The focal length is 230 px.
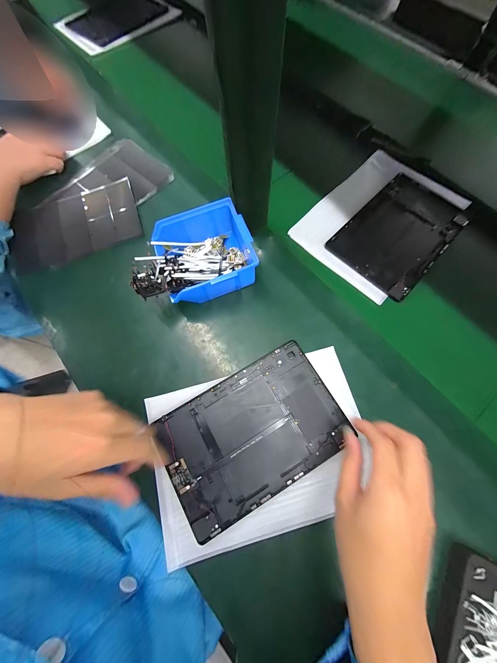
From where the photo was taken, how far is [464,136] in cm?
52.6

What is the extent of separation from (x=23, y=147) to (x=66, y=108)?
0.130m

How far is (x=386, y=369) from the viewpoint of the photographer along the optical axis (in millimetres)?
335

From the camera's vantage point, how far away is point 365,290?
38.1 centimetres

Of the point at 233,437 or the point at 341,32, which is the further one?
the point at 341,32

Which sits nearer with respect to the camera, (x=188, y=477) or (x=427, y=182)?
(x=188, y=477)

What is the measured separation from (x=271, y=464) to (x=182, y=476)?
0.116 metres

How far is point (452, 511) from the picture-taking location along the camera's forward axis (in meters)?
0.291

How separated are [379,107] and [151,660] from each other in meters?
1.149

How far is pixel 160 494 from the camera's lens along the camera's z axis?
29.3 cm

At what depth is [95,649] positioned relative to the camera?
197 millimetres

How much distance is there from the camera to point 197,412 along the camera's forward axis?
1.062 feet

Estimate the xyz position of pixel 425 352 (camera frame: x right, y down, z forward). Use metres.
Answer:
(0.251, 0.030, 0.331)

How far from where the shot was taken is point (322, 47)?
0.642m

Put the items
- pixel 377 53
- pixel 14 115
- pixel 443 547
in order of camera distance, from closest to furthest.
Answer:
pixel 443 547 → pixel 14 115 → pixel 377 53

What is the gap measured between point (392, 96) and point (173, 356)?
89.9cm

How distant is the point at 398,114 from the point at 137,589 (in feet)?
3.699

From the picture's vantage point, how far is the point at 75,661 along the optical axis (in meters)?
0.182

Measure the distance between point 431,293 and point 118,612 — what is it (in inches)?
21.74

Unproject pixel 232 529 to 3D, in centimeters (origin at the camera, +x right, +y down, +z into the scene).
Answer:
(-2.0, 23.8, 28.1)

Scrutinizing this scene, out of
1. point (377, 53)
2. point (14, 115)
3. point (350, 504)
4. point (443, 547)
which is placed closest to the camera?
point (350, 504)

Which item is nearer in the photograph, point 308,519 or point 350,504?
point 350,504

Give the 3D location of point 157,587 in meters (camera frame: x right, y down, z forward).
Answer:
(-0.108, 0.306, 0.279)
